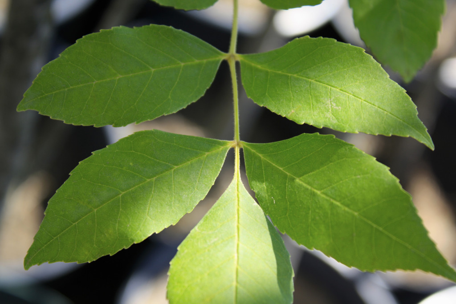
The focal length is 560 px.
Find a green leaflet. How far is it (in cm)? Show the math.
Location: (126, 196)
Opposite edges: (24, 261), (225, 141)
Size in the image = √((225 - 24)² + (261 - 141)²) = 234 px
Real size ≈ 7.2 cm
Distance = focal length · real size / size in the image = 560 · 7.2 / 234 = 17.2 cm
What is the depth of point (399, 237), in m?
0.154
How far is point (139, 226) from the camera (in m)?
0.170
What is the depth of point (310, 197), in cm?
16.8
